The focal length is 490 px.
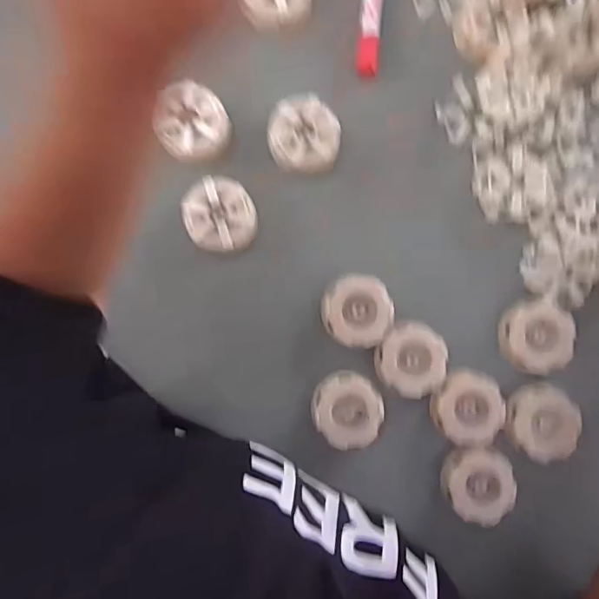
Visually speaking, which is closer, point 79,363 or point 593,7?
point 79,363

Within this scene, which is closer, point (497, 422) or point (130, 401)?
point (130, 401)

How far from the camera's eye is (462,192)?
460 millimetres

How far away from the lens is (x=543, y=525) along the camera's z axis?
1.446ft

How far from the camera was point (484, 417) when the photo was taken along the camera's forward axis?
0.434 metres

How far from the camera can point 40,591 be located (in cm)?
27.3

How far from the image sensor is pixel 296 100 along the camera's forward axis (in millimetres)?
430

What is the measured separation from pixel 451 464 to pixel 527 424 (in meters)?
0.075

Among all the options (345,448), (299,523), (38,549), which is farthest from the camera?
(345,448)

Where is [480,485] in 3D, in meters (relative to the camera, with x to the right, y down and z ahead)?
(0.160, 0.165, 0.433)

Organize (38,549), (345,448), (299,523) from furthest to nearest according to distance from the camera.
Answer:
(345,448)
(299,523)
(38,549)

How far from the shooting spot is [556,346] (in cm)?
43.7

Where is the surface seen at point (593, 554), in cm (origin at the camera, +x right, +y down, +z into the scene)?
(25.5, 22.1, 42.4)

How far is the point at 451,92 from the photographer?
0.449 metres

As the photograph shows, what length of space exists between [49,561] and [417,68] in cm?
47.4

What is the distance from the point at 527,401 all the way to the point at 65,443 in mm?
373

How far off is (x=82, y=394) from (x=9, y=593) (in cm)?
10.9

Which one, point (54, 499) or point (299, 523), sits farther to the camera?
point (299, 523)

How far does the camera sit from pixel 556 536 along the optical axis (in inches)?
17.19

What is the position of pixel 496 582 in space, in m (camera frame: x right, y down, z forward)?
(0.173, 0.249, 0.431)

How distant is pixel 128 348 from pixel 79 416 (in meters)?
0.119

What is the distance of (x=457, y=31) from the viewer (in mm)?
451

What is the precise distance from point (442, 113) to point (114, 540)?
1.433 ft
